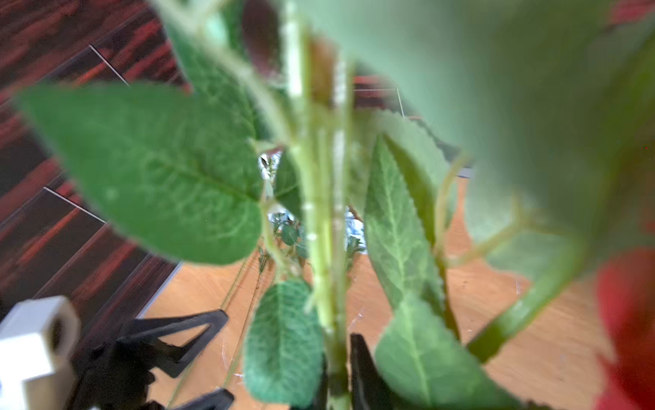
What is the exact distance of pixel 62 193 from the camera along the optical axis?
1.649ft

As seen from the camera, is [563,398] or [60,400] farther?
[563,398]

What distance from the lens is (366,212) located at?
82 mm

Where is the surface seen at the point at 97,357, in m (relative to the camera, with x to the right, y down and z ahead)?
(-0.184, 0.114, 0.209)

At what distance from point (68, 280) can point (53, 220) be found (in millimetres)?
124

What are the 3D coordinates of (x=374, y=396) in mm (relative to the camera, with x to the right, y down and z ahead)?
(12, 47, 67)

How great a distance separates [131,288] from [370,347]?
0.605m

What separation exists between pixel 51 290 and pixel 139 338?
504 mm

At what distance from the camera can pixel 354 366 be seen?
0.079 meters

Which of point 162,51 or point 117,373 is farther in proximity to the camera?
point 162,51

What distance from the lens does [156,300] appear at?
23.49 inches

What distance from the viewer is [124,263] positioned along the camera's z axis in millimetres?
613

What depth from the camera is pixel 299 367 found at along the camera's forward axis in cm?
7.6

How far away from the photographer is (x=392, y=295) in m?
0.081

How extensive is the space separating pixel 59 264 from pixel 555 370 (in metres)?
0.830

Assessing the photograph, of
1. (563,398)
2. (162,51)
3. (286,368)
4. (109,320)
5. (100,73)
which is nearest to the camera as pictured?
(286,368)

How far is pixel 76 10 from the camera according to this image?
46.3 centimetres
